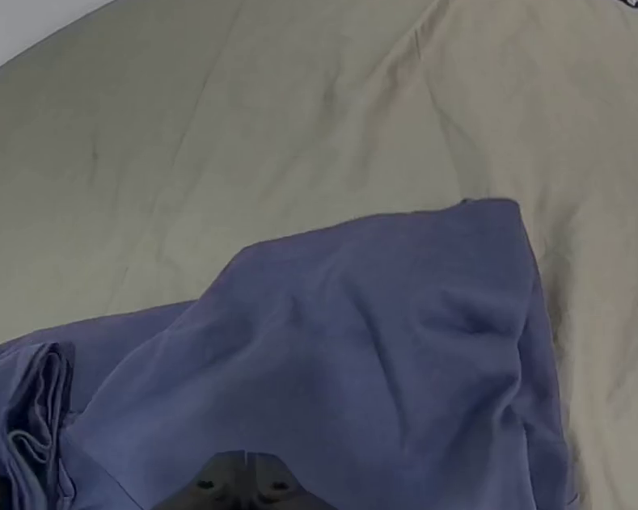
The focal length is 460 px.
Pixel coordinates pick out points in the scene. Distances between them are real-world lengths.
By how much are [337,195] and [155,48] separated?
43.8cm

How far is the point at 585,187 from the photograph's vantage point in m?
0.246

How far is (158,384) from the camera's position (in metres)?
0.218

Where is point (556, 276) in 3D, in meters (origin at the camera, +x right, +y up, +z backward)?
(0.122, -0.010, -0.218)

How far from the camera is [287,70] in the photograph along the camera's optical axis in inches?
16.18

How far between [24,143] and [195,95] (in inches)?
10.71

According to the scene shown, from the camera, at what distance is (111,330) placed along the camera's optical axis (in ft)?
0.824

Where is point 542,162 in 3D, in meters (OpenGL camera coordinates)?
(0.141, 0.057, -0.267)

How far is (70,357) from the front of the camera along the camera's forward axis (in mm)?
248

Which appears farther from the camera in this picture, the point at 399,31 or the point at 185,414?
the point at 399,31

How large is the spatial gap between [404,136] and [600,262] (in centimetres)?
15.4

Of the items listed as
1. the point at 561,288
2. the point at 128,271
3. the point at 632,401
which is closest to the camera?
the point at 632,401

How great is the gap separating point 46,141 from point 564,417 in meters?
0.575

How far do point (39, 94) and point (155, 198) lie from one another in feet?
1.607

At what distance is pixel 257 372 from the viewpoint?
0.205 meters

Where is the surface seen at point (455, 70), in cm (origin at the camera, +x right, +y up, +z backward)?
(11.4, 14.6, -34.6)

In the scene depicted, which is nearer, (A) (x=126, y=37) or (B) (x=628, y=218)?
(B) (x=628, y=218)

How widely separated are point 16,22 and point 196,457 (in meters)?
1.246

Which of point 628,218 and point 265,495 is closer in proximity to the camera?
point 265,495

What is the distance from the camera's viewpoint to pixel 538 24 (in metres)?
0.368

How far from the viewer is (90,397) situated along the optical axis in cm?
22.8

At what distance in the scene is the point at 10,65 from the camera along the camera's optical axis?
2.950 ft

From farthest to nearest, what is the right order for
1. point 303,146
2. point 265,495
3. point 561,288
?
point 303,146 > point 561,288 > point 265,495
